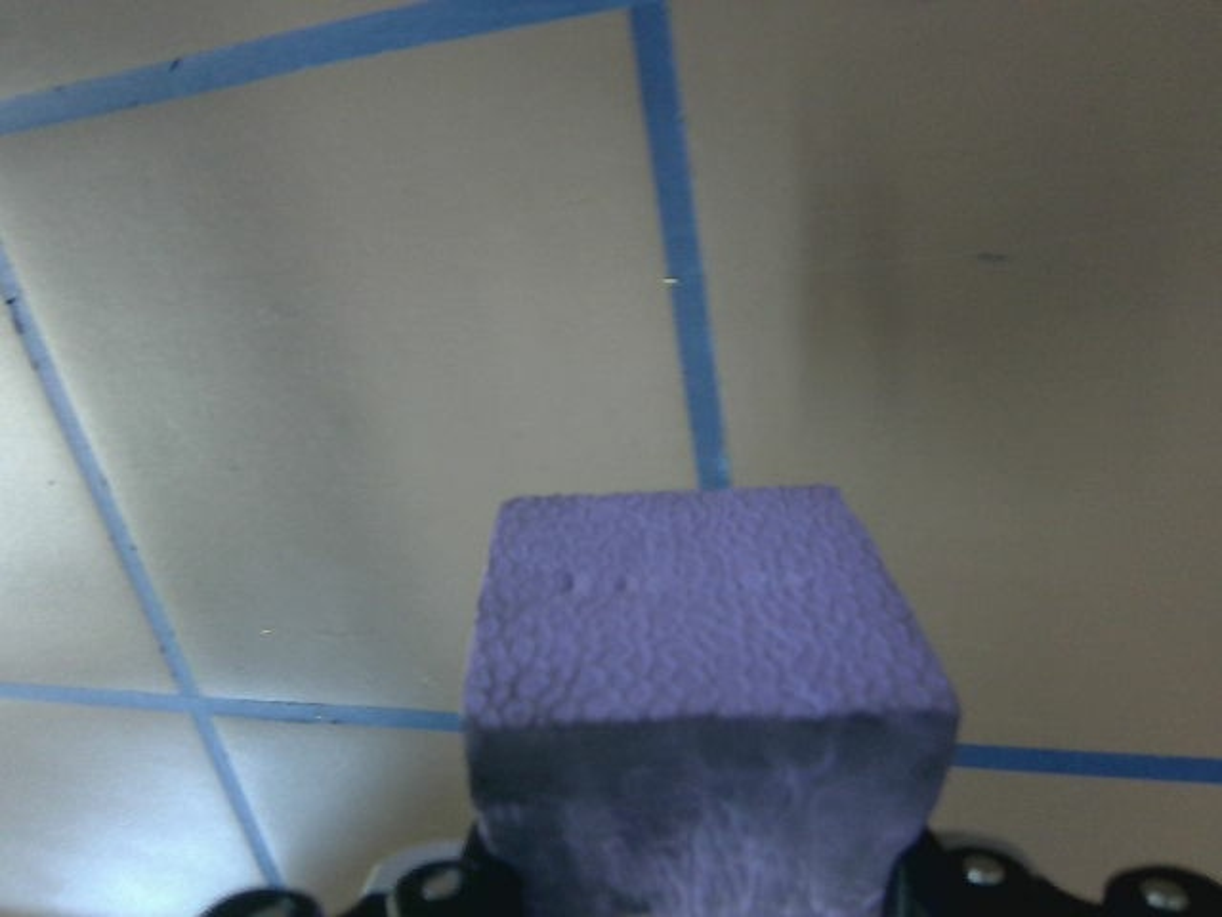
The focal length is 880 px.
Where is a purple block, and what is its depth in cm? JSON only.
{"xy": [715, 715], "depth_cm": 10.1}
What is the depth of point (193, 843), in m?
0.43
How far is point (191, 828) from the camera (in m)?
0.42
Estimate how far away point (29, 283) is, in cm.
29.9
